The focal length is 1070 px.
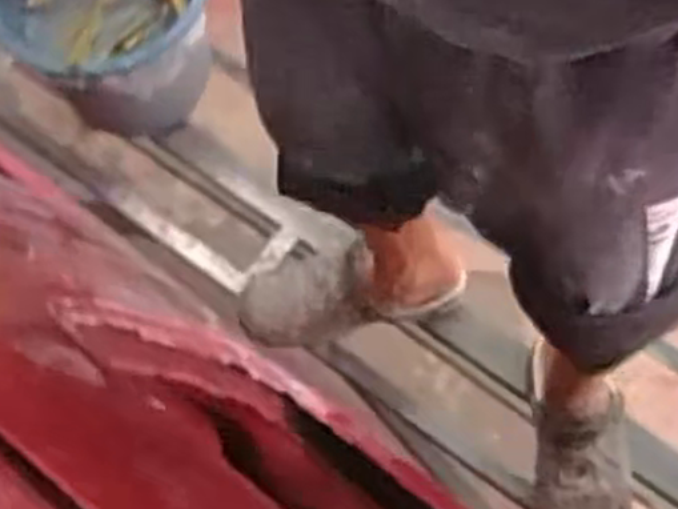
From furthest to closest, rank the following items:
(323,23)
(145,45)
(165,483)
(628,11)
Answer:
(145,45) > (323,23) > (165,483) > (628,11)

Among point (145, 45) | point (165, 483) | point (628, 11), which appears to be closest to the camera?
point (628, 11)

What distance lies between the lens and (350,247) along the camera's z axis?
1.245m

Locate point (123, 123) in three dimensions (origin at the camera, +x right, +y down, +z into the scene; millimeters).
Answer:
(-271, -165, 1326)

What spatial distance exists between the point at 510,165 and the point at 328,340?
55.4 centimetres

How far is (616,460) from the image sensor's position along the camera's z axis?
117.6 cm

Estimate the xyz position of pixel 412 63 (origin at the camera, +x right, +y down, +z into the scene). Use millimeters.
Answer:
(48, -126, 703)

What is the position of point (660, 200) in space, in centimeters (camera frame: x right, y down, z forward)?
(21.2, -3.6, 71.4)

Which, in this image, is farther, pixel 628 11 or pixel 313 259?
pixel 313 259

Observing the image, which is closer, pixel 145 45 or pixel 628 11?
pixel 628 11

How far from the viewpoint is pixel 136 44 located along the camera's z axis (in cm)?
127.1

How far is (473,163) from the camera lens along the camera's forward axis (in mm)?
738

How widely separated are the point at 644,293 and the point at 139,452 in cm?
55.9

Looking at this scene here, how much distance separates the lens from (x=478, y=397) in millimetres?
1932

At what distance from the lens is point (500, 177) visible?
745 millimetres

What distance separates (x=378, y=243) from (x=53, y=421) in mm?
786

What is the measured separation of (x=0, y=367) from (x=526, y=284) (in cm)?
62.7

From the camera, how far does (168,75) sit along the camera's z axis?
4.193 ft

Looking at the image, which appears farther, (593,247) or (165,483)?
(593,247)

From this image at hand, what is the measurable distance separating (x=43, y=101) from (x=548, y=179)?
1.444 metres

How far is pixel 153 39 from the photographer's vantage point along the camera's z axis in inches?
49.42

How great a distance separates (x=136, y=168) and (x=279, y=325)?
97.5 cm

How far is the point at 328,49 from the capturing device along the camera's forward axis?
29.47 inches
